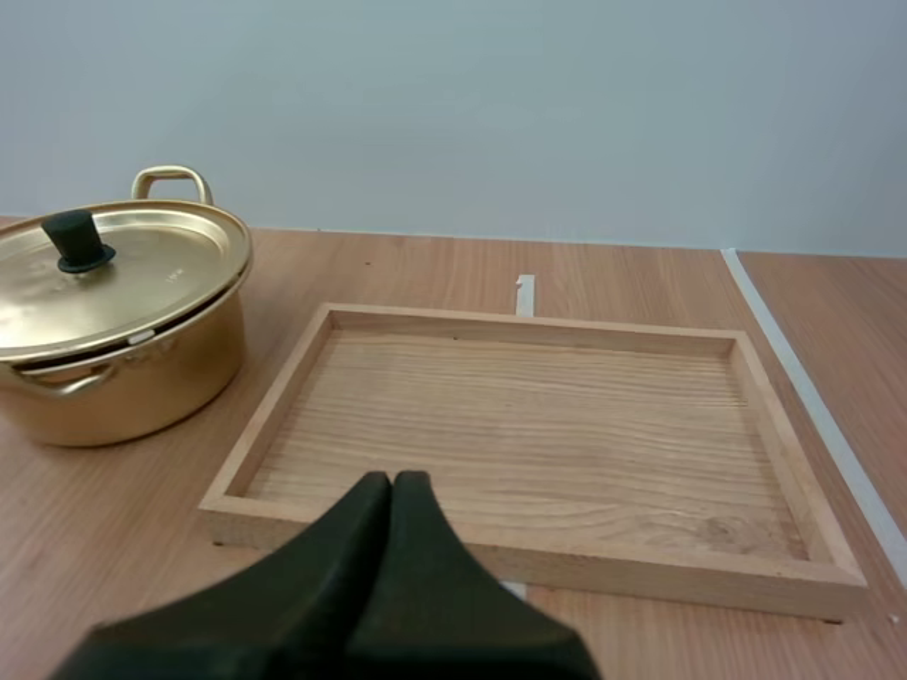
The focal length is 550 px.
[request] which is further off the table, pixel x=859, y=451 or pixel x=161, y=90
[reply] The one that's higher is pixel x=161, y=90.
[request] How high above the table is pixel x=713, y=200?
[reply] Relative to the table, the height of pixel x=713, y=200 is 4.3 centimeters.
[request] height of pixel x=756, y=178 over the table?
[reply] Measured up from the table, pixel x=756, y=178 is at 6.1 centimeters.
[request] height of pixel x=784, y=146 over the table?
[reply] Measured up from the table, pixel x=784, y=146 is at 8.6 centimeters.
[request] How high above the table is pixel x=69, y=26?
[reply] Relative to the table, the height of pixel x=69, y=26 is 16.2 centimeters.
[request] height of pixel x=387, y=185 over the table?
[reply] Measured up from the table, pixel x=387, y=185 is at 4.5 centimeters.
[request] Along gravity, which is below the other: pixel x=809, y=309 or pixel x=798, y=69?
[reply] Of pixel x=809, y=309 and pixel x=798, y=69, pixel x=809, y=309 is lower.
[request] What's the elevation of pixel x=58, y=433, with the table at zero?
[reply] Pixel x=58, y=433 is 1.8 centimeters above the table.
